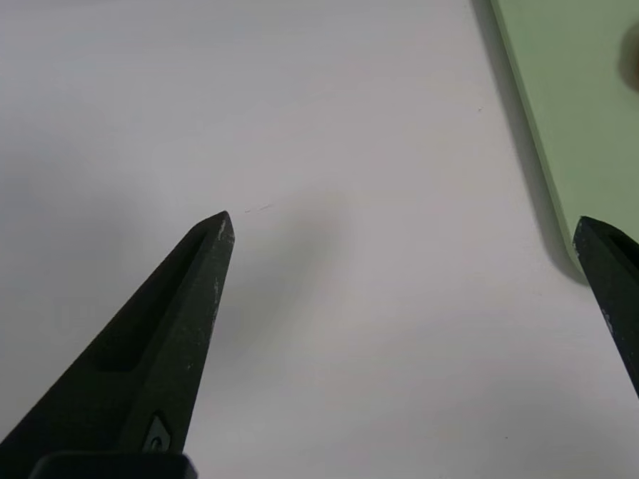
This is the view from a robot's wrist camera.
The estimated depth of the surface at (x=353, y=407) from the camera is 22.8cm.
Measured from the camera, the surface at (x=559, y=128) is 24.2cm away.
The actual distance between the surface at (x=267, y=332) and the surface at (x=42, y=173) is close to 14.0cm.
